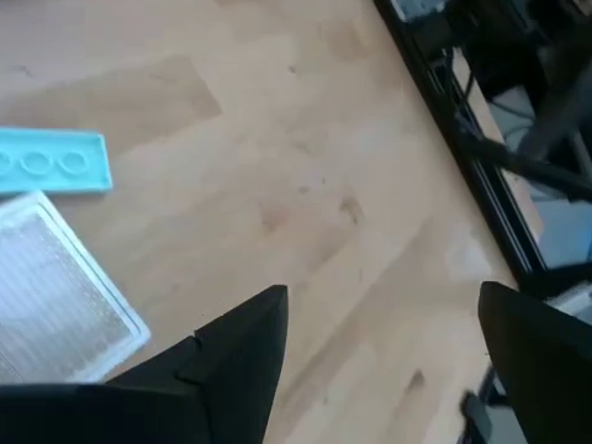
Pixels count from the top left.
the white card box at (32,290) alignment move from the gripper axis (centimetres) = 15.2 to the left / 3.3 down
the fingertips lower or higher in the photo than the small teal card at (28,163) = lower
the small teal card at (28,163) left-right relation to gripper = left
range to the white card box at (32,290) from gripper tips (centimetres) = 16.8
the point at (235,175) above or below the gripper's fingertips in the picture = above
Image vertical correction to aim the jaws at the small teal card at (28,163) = up
